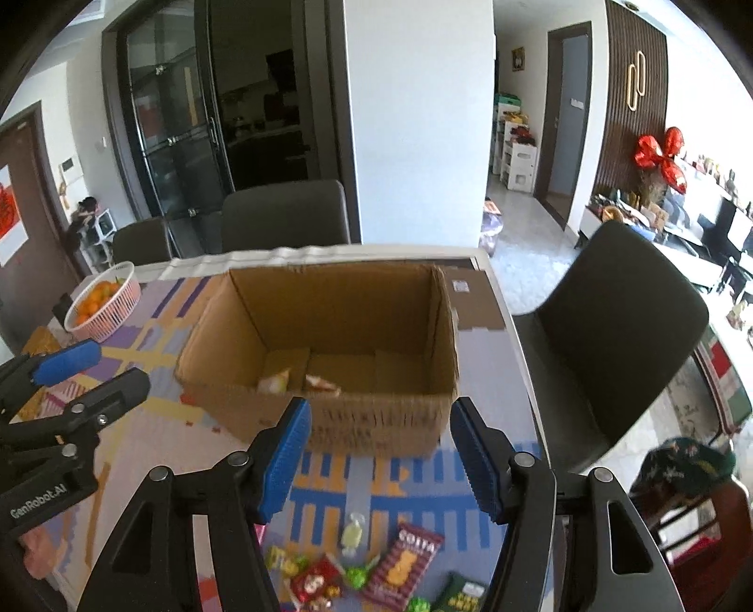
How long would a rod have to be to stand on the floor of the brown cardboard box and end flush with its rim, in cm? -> 14
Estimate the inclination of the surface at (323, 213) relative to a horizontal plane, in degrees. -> 65
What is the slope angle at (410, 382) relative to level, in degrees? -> 5
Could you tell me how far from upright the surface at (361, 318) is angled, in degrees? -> 3
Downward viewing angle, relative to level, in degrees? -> 42
